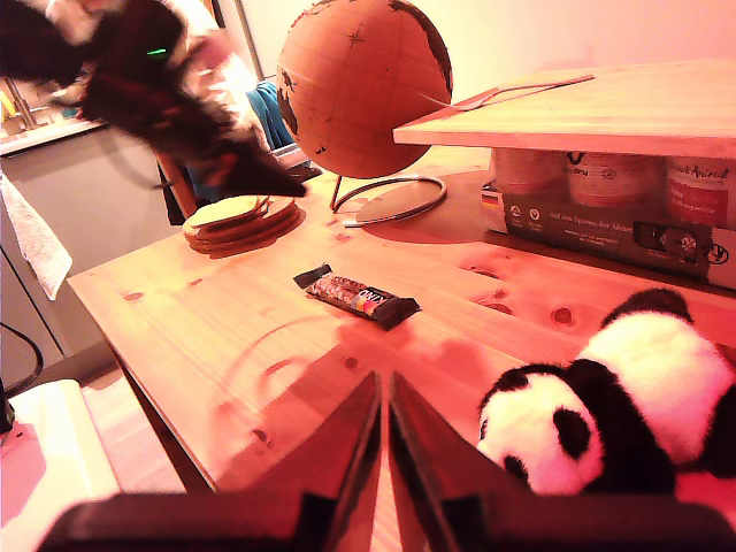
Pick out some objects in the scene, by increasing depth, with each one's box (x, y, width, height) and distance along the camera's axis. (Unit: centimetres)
panda plush toy: [477, 289, 259, 205]; 29.1 cm
wooden board: [394, 60, 342, 99]; 45.3 cm
wooden board: [71, 148, 665, 341]; 50.6 cm
globe: [278, 0, 175, 178]; 65.6 cm
fork: [425, 74, 170, 38]; 71.1 cm
round wooden coaster: [183, 204, 84, 35]; 79.9 cm
round wooden coaster: [185, 198, 113, 47]; 84.1 cm
white towel: [0, 174, 72, 126]; 178.0 cm

